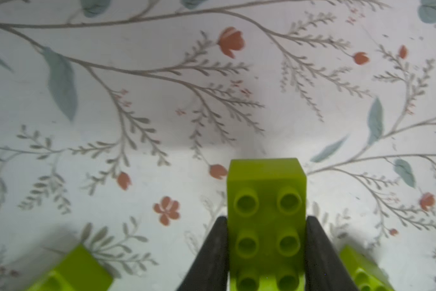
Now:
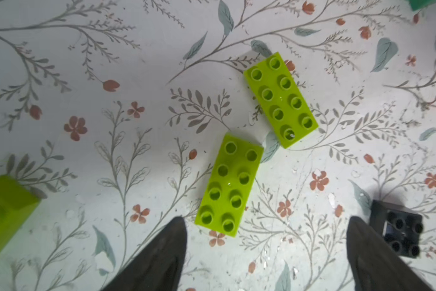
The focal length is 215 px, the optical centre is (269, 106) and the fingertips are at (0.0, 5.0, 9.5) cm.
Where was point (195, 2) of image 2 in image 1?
[345, 92]
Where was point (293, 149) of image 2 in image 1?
out of view
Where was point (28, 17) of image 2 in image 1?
[133, 58]
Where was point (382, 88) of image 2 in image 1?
out of view
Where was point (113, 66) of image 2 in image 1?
[226, 148]
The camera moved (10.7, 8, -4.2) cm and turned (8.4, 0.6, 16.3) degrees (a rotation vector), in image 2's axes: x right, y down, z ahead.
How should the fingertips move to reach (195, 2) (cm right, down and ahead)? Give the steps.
Same point in image 1: (345, 92)
Lens distortion: small
With the camera's turn undone = (345, 92) rotated by (-8.4, -0.6, -16.3) degrees = (340, 103)
Disparity in x = 340 - 195 = 145 px
Pixels from centre = 340 - 269 = 71 px
Depth = (focal length * move right - pixels from centre * move ahead) / disparity = (215 * 10.7 - 71 * (-4.2)) / 145 = (2300.5 - (-298.2)) / 145 = 2598.7 / 145 = 17.9 cm
Right of the camera ≈ -6.2 cm
Down from the camera ≈ -8.1 cm
From the fingertips = (right, down, depth) - fingertips = (-6.2, -8.1, 17.9) - (0.0, 5.0, 9.5) = (-6.2, -13.1, 8.4) cm
Would the fingertips close on that exact spot? no
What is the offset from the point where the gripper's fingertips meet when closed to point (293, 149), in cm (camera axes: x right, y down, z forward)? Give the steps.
Same point in image 1: out of view, so can't triangulate
Depth by eye ≈ 17.9 cm
Right of the camera ≈ 2.0 cm
Down from the camera ≈ 3.4 cm
From the fingertips = (right, down, depth) - fingertips = (2.0, 3.4, 17.9) - (0.0, 5.0, 9.5) = (2.0, -1.6, 8.4) cm
Would the fingertips close on that exact spot? no
